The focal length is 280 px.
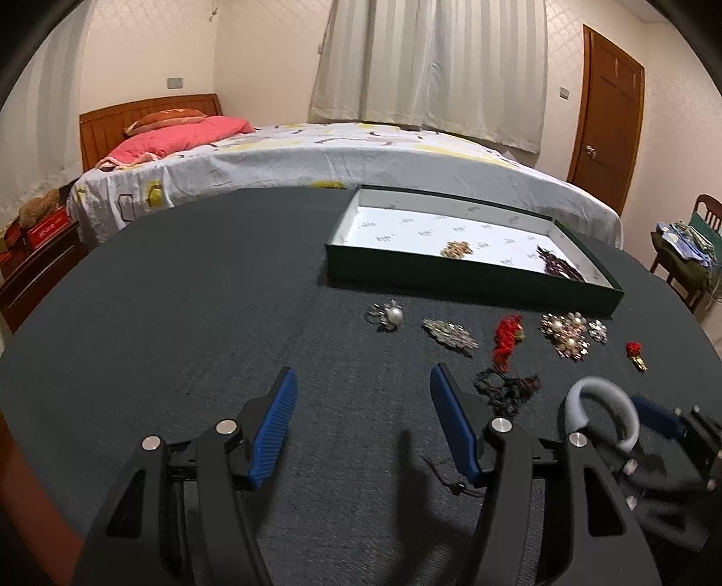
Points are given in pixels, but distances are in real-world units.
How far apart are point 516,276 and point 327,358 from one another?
172 mm

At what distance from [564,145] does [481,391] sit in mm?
2372

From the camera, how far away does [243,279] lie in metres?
0.24

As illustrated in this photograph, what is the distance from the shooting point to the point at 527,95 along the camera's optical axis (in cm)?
126.8

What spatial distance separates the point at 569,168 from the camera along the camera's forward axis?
1.57 meters

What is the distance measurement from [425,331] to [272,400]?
0.14 m

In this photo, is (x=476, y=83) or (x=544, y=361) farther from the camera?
(x=476, y=83)

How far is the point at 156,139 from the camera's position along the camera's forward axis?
76.4 cm

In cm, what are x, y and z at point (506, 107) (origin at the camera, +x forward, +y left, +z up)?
(135.9, -97.4, 135.1)

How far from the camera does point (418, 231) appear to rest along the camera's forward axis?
338 millimetres

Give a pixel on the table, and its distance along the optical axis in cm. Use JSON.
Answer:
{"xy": [158, 316], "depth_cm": 19.4}

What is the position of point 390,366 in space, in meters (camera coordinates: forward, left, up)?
(0.174, -0.016, -0.041)

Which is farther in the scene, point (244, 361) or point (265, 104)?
point (265, 104)

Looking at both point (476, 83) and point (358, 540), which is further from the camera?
point (476, 83)

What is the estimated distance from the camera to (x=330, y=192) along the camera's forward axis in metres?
0.52

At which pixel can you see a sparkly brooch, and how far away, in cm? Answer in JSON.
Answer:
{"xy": [449, 334], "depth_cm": 19.0}

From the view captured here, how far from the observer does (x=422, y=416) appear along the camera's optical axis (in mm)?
146

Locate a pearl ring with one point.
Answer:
(386, 316)

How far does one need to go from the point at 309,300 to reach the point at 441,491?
0.17 metres

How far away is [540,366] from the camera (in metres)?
0.17
